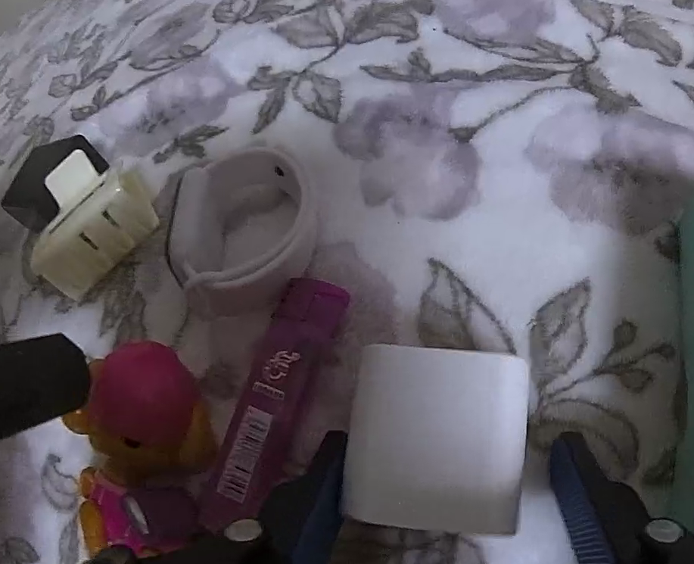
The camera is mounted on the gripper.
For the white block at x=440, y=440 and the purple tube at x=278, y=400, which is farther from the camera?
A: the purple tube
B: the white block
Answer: A: the purple tube
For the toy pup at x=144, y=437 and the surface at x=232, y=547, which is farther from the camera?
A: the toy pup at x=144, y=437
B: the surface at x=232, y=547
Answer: A: the toy pup at x=144, y=437
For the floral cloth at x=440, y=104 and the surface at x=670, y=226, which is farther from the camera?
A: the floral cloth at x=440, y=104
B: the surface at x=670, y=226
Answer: A: the floral cloth at x=440, y=104
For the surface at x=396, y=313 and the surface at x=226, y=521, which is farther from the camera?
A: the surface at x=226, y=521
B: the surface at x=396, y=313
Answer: B: the surface at x=396, y=313
